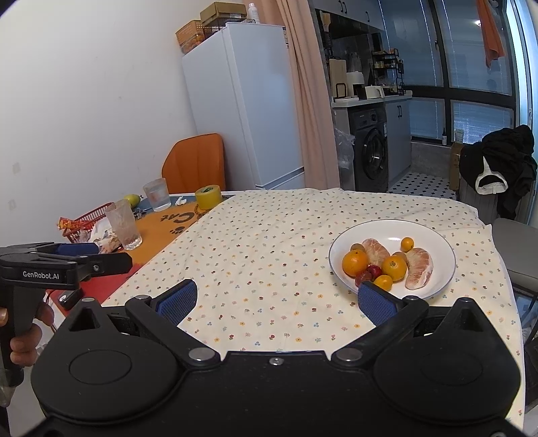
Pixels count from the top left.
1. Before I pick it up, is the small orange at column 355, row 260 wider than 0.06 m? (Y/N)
N
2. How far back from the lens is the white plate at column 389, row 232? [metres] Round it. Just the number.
0.43
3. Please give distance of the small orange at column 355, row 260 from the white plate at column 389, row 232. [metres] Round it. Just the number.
0.12
